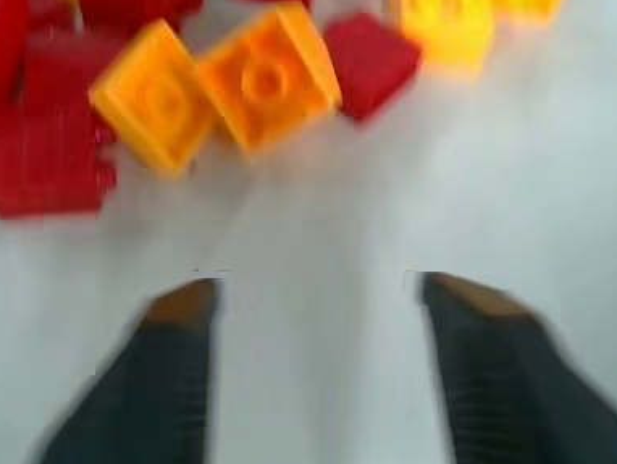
**Okay, the spot at x=151, y=388 versus the spot at x=327, y=206: which one's closer to the camera?**
the spot at x=151, y=388

**Guess how far the spot at x=243, y=257 is from the lens. Measure in cm.**
roughly 17.4 cm

**Find the distance between the spot at x=120, y=78 and the spot at x=151, y=388. Measure in cm.**
roughly 11.3 cm

